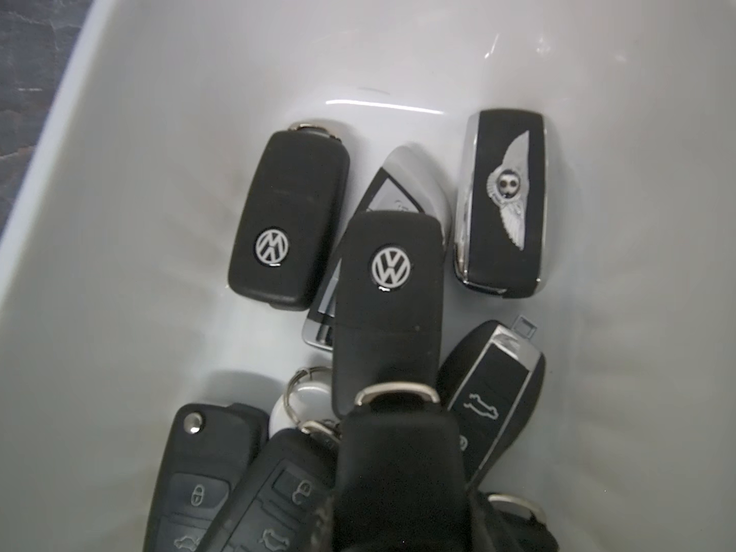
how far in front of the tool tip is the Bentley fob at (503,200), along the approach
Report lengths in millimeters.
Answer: 59 mm
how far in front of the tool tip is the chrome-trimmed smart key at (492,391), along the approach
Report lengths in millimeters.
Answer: 23 mm
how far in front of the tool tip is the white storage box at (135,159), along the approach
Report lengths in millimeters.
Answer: 34 mm
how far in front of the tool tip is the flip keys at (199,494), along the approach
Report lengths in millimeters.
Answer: 11 mm
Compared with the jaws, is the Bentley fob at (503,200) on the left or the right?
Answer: Right
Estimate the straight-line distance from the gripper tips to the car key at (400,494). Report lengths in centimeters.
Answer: 1.8 cm
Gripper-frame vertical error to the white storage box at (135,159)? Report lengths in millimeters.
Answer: 79 mm up
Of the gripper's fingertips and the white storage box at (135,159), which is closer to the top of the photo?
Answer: The white storage box at (135,159)
